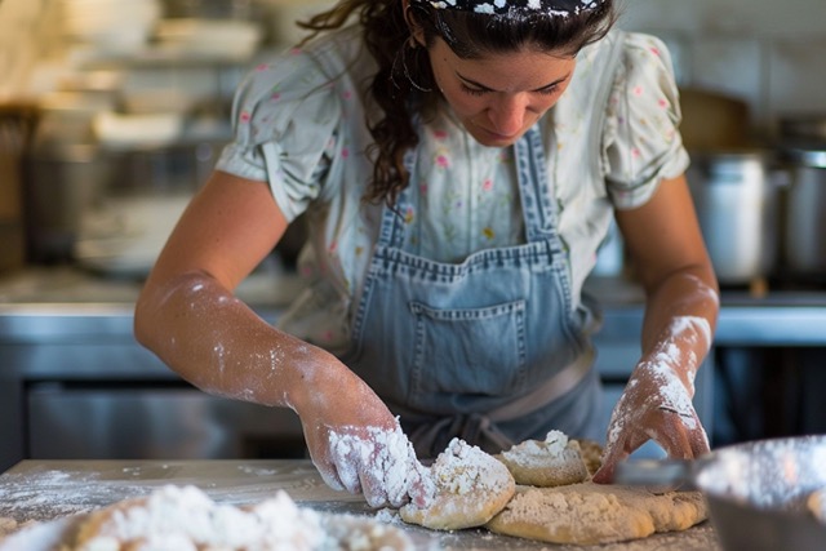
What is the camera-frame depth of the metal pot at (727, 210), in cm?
286.5
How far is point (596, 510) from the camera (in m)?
1.324
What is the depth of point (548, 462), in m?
1.484
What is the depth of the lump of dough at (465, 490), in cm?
135.1
